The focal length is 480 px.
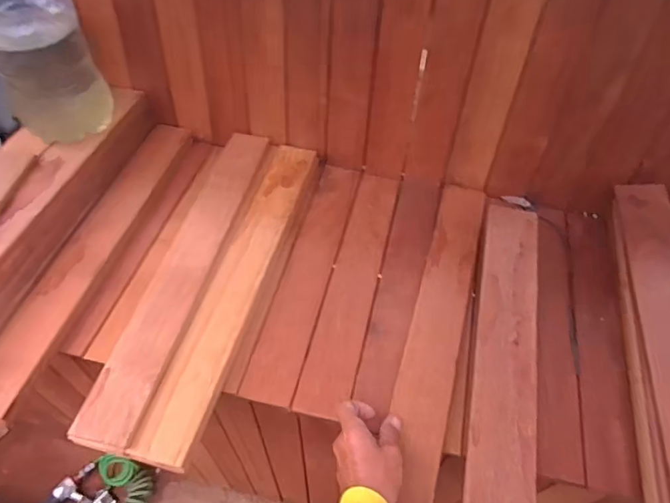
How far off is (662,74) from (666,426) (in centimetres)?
43.0

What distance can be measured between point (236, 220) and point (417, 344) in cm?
30.7

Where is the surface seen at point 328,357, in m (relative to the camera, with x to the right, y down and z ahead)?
(-0.008, 0.133, 0.603)

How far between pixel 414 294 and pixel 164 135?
499 millimetres

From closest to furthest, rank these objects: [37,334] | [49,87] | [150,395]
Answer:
[150,395] → [37,334] → [49,87]

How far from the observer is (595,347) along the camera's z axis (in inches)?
24.26

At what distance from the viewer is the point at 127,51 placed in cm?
76.5

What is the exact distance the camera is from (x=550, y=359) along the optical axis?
593 mm

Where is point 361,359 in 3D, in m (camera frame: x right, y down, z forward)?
(0.034, 0.136, 0.601)

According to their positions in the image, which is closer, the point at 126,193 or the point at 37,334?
the point at 37,334

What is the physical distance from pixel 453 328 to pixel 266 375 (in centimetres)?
24.6

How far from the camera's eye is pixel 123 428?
1.669 feet

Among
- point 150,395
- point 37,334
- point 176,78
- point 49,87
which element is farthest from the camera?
point 176,78

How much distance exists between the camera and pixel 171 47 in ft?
2.432

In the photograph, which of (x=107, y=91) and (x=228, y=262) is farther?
(x=107, y=91)

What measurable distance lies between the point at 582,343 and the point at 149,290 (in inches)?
22.11

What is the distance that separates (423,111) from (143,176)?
45.2 cm

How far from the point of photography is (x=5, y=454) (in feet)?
4.260

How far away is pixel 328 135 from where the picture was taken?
0.780 meters

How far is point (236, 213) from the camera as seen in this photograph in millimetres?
700

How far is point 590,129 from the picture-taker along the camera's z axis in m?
0.677

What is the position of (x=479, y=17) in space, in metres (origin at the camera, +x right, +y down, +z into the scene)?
(0.185, -0.298, 0.609)

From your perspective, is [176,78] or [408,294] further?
[176,78]
